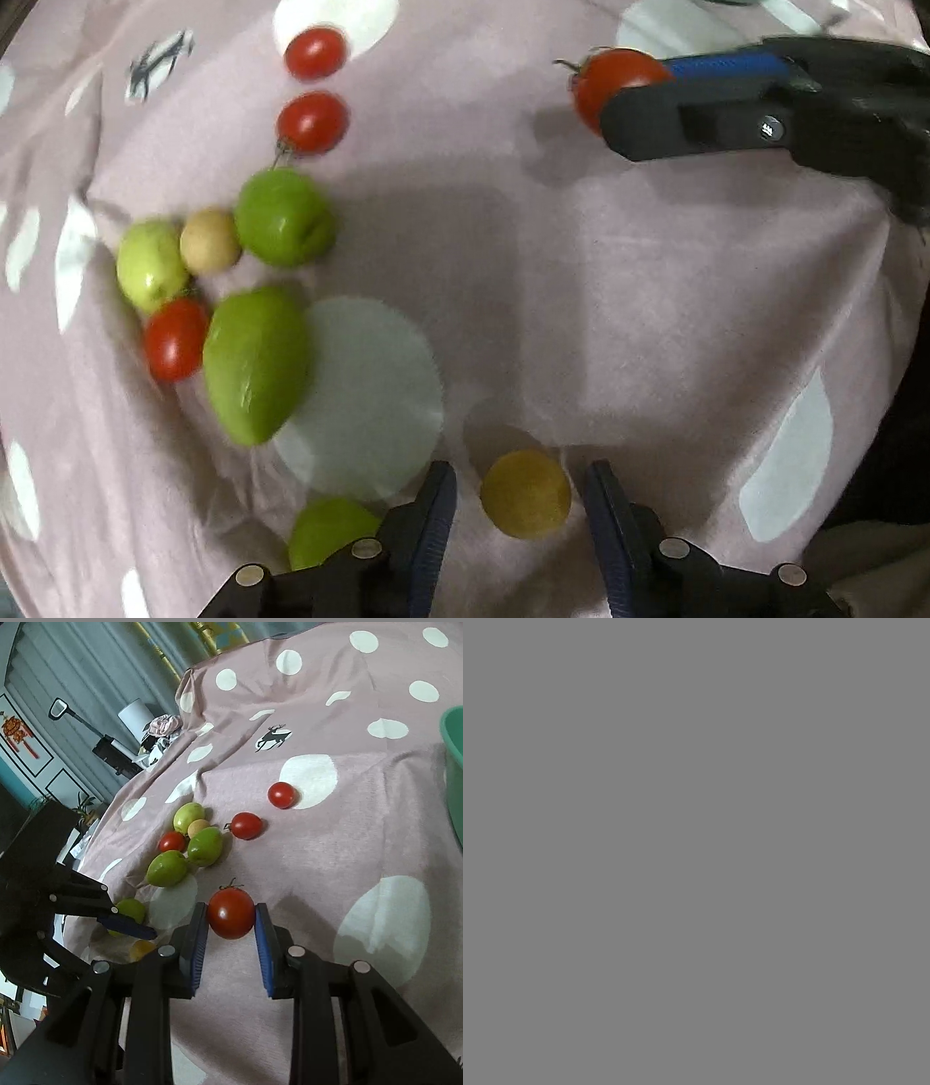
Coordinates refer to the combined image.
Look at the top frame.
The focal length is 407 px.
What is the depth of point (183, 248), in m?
0.11
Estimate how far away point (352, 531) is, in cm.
11.0
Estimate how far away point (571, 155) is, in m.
0.14
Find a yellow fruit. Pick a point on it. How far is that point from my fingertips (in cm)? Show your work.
Where the fingertips would meet: at (521, 471), depth ≈ 13.1 cm
Yellow fruit: at (525, 494), depth ≈ 10.3 cm
Ahead = object depth - fingertip depth = 10.3 - 13.1 = -2.8 cm
Right of the fingertips ≈ 0.1 cm
Down from the fingertips ≈ -0.1 cm
Straight-line distance = sqrt(ahead^2 + right^2 + down^2) = sqrt((-2.8)^2 + 0.1^2 + (-0.1)^2) = 2.8 cm
